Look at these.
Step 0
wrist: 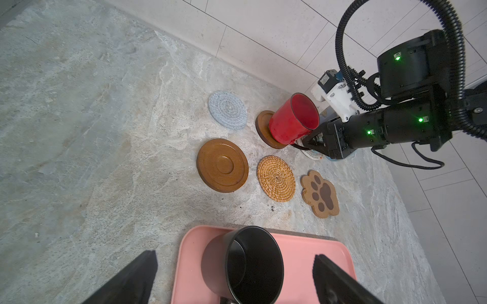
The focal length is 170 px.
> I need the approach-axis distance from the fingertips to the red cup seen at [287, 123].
32.1 centimeters
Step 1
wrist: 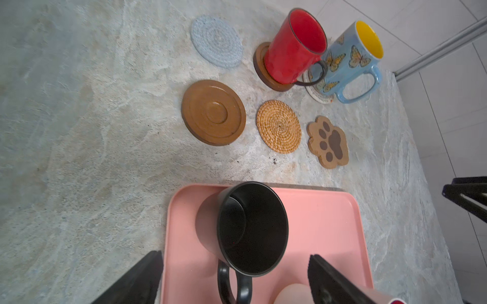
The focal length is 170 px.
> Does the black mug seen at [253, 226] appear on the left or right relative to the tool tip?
Right
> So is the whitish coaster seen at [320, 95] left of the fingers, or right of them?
Right
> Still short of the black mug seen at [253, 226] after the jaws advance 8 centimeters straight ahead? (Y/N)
Y
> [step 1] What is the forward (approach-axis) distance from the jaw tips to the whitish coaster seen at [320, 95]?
37.5 centimeters
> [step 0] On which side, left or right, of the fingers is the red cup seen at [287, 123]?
Right
